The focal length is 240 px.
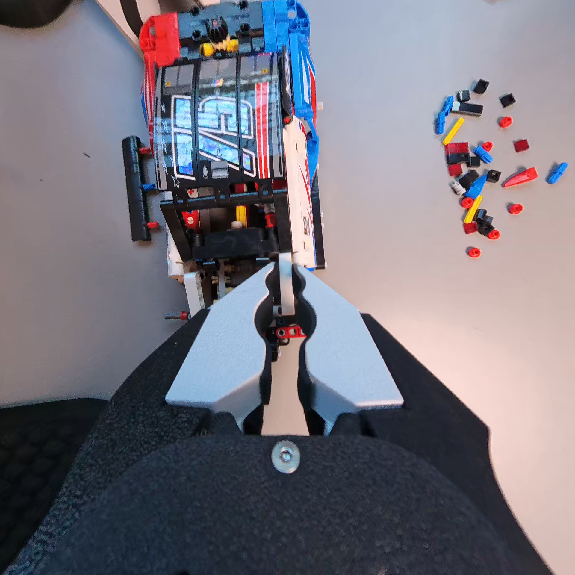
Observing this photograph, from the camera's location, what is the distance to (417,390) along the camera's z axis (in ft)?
0.219

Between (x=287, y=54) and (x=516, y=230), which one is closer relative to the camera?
(x=287, y=54)

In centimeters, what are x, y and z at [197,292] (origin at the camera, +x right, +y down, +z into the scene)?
(-5.8, 0.3, 15.5)

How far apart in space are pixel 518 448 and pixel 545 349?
7.8 centimetres

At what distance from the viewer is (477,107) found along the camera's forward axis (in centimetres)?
19.2

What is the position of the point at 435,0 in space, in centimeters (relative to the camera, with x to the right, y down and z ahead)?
(12.4, -23.9, 20.1)

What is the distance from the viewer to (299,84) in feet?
0.510

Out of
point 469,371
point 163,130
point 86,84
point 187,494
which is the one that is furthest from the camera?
point 86,84

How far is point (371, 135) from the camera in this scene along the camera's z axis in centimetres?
19.9

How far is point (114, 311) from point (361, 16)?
1.065 ft

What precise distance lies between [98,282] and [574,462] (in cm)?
40.0

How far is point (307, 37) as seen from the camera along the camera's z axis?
0.169 metres

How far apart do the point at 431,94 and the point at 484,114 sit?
0.147 ft

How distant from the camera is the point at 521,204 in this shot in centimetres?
18.6

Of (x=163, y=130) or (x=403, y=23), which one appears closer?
(x=163, y=130)

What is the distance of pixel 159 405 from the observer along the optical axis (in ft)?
0.205

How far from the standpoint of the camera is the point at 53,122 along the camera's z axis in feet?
0.699
